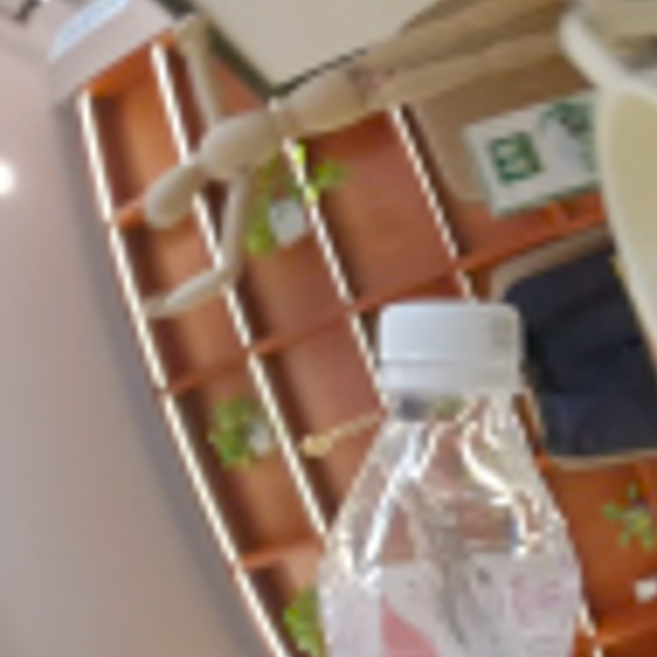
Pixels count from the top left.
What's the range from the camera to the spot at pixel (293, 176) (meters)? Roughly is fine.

2.3

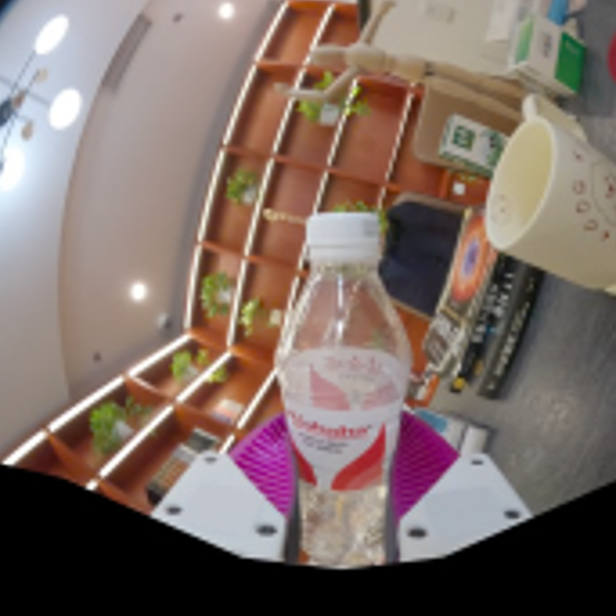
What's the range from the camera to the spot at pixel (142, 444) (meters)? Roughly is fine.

1.5

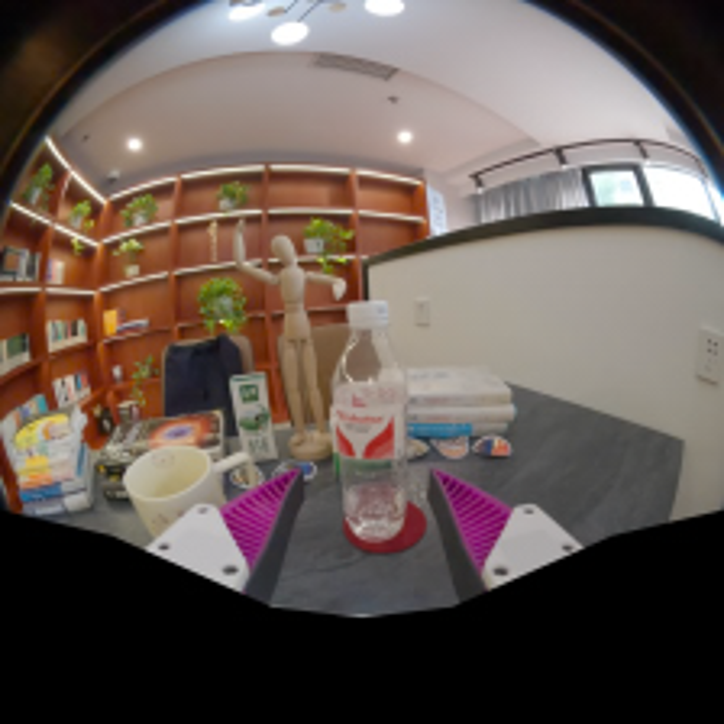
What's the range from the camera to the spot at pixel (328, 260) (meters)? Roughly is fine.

2.2

